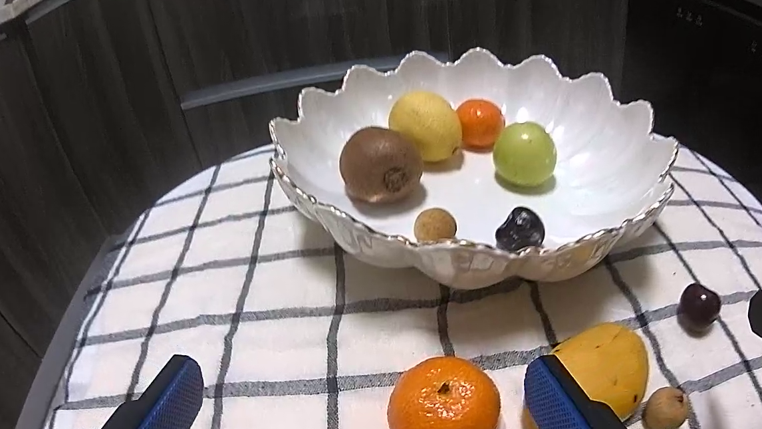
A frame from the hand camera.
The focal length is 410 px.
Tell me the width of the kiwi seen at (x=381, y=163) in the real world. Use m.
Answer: I'd put it at 0.057 m.
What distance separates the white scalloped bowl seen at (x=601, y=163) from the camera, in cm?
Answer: Around 28.1 cm.
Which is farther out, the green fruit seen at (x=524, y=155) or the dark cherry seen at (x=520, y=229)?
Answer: Looks like the green fruit.
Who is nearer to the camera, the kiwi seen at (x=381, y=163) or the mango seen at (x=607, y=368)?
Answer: The mango is closer to the camera.
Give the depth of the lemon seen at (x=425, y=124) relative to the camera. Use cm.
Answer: Approximately 29.6 cm.
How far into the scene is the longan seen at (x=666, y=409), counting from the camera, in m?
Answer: Somewhere near 0.139 m.
